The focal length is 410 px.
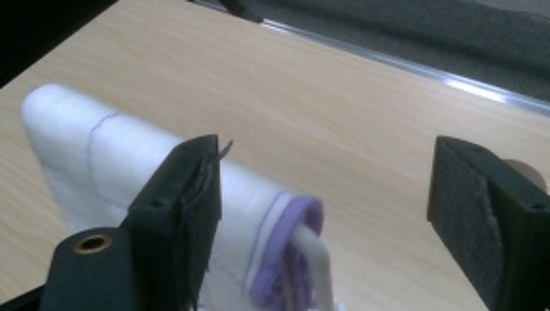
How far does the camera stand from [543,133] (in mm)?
355

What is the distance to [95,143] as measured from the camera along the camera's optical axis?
162mm

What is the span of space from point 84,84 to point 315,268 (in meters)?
0.434

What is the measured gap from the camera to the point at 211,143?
0.094 m

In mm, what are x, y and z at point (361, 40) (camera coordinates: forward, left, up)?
(1366, -292, 388)

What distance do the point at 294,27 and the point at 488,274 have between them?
1464 mm

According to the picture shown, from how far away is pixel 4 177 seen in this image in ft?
1.382

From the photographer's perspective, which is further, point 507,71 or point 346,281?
point 507,71

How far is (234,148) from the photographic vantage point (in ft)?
1.307

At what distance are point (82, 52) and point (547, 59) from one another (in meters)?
1.270

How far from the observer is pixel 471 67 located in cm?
123.0

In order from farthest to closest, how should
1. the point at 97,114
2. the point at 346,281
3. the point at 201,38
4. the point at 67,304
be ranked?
the point at 201,38
the point at 346,281
the point at 97,114
the point at 67,304

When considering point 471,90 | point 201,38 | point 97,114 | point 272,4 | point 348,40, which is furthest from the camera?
point 272,4

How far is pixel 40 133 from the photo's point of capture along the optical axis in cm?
17.5

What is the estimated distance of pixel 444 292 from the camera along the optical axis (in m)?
0.294

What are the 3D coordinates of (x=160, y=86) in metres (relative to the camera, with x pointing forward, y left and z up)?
(0.464, 0.128, 0.078)

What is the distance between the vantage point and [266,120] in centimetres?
41.3

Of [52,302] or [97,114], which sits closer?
[52,302]

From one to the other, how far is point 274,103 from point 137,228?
36.2cm

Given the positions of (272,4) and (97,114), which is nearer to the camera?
(97,114)

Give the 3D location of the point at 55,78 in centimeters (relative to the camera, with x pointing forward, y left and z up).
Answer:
(50.1, 26.4, 9.3)

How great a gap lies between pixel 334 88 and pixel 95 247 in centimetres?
37.8

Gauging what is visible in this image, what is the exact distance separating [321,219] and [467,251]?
0.066 meters
